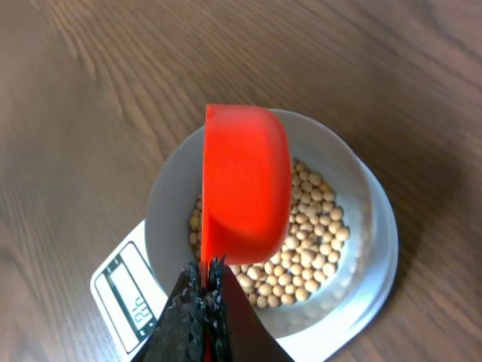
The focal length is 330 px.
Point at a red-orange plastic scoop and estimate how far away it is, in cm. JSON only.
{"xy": [247, 169], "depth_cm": 10.7}
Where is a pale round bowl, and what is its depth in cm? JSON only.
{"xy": [316, 146], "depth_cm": 17.2}
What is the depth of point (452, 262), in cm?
19.0
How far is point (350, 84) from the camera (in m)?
0.249
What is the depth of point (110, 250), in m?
0.299
